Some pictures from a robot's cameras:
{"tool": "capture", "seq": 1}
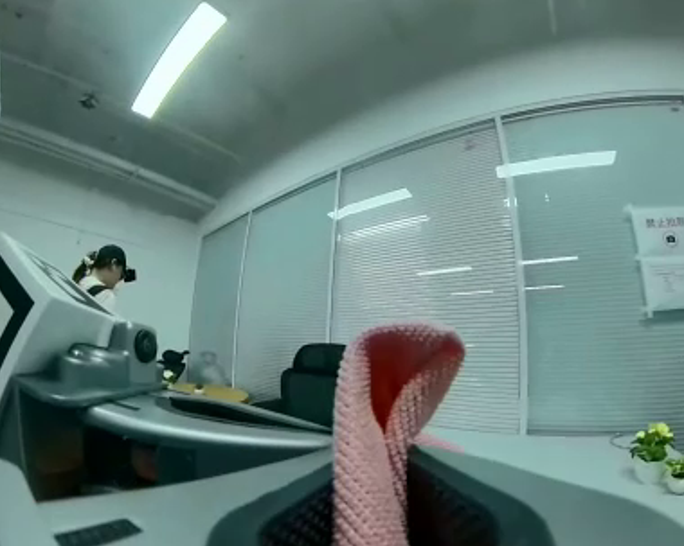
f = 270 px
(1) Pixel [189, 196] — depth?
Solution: around 2.73 m
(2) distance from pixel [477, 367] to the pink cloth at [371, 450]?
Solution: around 1.15 m
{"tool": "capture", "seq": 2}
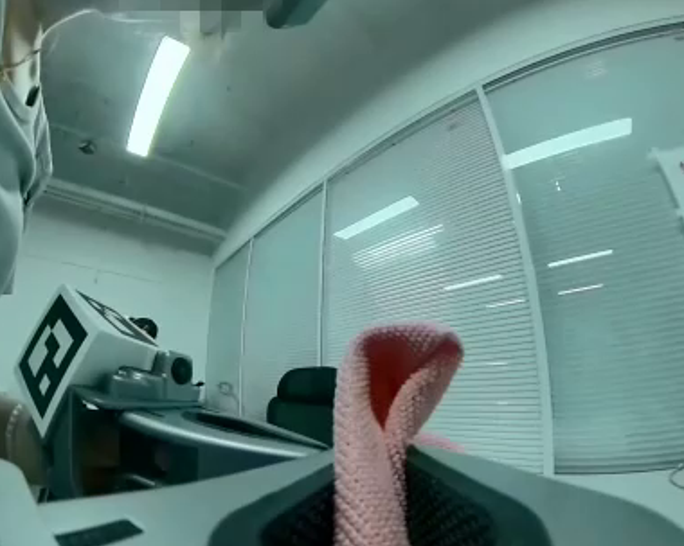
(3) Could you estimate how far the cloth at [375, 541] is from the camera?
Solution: around 0.06 m
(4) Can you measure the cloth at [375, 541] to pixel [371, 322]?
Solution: around 1.14 m
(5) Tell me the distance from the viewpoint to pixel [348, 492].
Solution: around 0.07 m
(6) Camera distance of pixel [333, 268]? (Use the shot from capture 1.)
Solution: around 1.66 m
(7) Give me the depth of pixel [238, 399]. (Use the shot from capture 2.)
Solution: around 2.03 m
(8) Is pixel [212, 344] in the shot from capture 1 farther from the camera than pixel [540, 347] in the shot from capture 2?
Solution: yes
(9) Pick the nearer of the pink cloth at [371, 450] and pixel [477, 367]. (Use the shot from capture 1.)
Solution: the pink cloth at [371, 450]
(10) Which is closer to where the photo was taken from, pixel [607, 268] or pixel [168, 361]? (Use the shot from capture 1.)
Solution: pixel [607, 268]
